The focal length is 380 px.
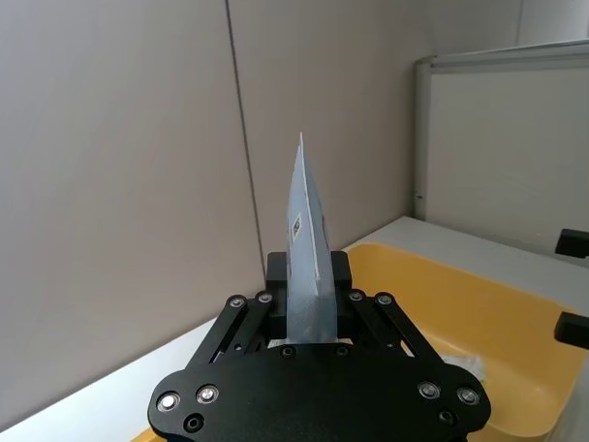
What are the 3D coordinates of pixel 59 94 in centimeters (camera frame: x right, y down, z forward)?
(-25.1, -13.5, 40.1)

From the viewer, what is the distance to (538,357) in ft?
1.427

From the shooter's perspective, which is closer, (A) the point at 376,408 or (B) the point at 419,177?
(A) the point at 376,408

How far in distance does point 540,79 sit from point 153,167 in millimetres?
658

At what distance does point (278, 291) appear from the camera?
16.6 cm

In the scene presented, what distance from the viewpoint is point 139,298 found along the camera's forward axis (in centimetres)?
54.1

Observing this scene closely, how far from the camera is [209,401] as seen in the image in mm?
116

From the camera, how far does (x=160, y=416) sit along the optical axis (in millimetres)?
109

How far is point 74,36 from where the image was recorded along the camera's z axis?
0.395 m

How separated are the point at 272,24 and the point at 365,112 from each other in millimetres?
286

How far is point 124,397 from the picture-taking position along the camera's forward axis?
1.652 ft

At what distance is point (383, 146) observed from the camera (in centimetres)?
85.0

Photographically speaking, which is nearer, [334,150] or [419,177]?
[334,150]

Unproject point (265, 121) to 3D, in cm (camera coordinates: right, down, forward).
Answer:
(-4.6, -16.0, 61.2)

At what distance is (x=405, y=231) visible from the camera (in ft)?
3.002

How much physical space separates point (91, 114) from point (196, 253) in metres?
0.250

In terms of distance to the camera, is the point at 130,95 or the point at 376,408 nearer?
the point at 376,408

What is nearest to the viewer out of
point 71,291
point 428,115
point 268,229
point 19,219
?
point 19,219

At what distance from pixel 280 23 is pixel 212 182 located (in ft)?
0.845

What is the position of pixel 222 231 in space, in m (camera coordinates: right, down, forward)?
(-0.117, 0.016, 0.620)

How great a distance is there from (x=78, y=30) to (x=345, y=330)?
1.388 ft

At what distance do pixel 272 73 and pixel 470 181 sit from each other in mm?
504

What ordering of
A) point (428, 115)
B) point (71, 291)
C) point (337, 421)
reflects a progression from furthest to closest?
1. point (428, 115)
2. point (71, 291)
3. point (337, 421)
